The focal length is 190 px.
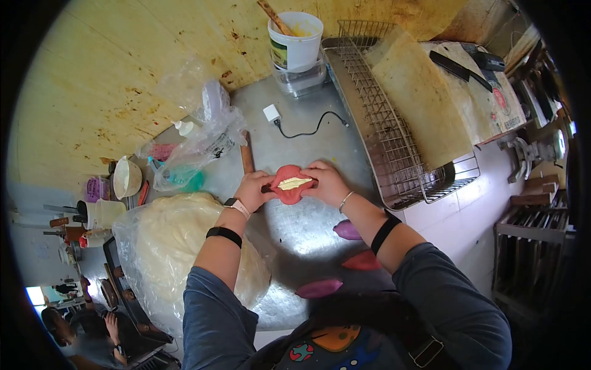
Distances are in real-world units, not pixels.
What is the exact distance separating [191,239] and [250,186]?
22.0 centimetres

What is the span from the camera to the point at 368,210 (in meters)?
0.363

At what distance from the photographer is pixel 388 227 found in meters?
0.328

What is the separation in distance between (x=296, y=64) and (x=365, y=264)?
51.1 centimetres

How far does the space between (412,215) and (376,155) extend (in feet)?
3.814

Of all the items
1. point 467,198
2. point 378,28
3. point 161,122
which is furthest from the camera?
point 467,198

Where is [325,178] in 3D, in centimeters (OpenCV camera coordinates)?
(7.1, -0.6, 41.8)

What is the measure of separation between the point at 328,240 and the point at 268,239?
161 mm

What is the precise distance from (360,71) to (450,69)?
0.374 metres

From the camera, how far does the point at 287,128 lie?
1.725 feet

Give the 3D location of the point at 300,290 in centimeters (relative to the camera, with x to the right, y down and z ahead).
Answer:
(2.0, 29.0, 44.6)

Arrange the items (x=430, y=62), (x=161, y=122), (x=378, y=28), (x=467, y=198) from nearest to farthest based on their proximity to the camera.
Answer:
(x=430, y=62) → (x=378, y=28) → (x=161, y=122) → (x=467, y=198)

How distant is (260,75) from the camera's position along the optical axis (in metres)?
0.542

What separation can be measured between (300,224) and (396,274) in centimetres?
27.5

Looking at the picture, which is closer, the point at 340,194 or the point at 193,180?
the point at 340,194

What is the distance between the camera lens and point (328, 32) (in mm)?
413

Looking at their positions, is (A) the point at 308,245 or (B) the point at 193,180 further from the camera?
(B) the point at 193,180

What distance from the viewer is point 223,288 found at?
0.278 metres

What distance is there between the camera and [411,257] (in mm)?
259

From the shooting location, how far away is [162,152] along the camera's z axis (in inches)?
22.67

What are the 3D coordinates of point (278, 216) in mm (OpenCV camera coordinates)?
(-39, 93, 498)

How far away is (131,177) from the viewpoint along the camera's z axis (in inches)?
21.46

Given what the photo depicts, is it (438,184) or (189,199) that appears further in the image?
(189,199)
